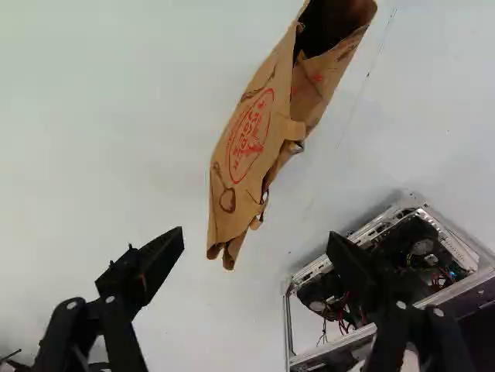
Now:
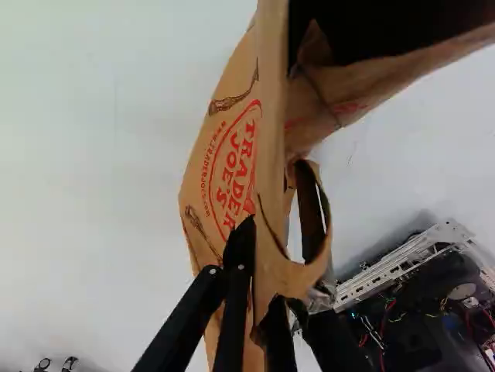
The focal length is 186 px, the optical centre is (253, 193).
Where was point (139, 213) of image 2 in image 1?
[172, 182]
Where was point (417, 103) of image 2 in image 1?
[385, 104]
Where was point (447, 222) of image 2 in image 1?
[411, 194]
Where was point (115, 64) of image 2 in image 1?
[175, 66]
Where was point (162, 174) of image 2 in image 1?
[195, 150]
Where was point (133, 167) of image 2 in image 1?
[174, 143]
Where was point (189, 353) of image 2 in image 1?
on the gripper
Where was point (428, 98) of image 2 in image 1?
[392, 100]
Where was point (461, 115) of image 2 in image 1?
[418, 113]
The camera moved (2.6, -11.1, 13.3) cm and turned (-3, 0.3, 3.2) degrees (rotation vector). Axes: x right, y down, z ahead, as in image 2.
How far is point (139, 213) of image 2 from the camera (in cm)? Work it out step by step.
In image 1: (172, 182)
Lens distortion: small
With the camera's turn undone = (172, 182) rotated by (3, -0.3, -3.2) degrees = (170, 177)
Disparity in y = 177 - 213 = -36 px
Pixels from centre = 177 - 193 = -16 px
Depth = (focal length · move down - pixels from centre · move ahead) / disparity = (186 · (-11.1) - (-16) · 13.3) / (-36) = (-2064.6 - (-212.8)) / (-36) = -1851.8 / (-36) = 51.4 cm
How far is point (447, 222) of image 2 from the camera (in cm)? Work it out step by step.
In image 1: (411, 194)
Lens distortion: too large to triangulate
Depth ≈ 38.5 cm
